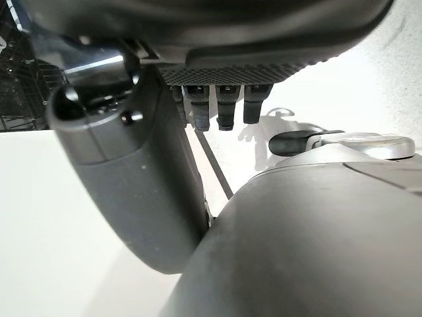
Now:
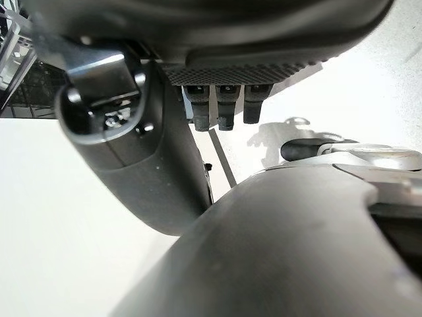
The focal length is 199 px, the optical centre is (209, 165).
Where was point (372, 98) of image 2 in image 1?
[354, 87]
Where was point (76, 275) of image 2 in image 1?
[63, 295]
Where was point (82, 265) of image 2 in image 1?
[68, 285]
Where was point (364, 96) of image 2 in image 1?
[346, 84]
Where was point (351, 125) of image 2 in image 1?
[336, 115]
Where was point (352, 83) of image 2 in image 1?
[334, 72]
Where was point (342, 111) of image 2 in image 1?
[326, 101]
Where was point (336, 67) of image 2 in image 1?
hidden
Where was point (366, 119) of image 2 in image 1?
[349, 108]
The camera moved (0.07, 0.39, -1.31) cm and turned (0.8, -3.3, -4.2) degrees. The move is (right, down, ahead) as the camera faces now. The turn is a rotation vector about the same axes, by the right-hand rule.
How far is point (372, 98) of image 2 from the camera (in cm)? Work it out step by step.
In image 1: (354, 87)
Lens distortion: small
Without the rotation = (354, 87) rotated by (-0.8, 3.3, 4.2) degrees = (377, 98)
Disparity in x = 377 - 372 = 5 px, too small to triangulate
Depth ≈ 48.9 cm
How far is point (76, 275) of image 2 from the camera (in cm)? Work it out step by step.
In image 1: (63, 295)
Lens distortion: small
Without the rotation = (63, 295) rotated by (-0.8, 3.3, 4.2) degrees = (70, 283)
Disparity in y = 283 - 275 = 8 px, too small to triangulate
Depth ≈ 24.4 cm
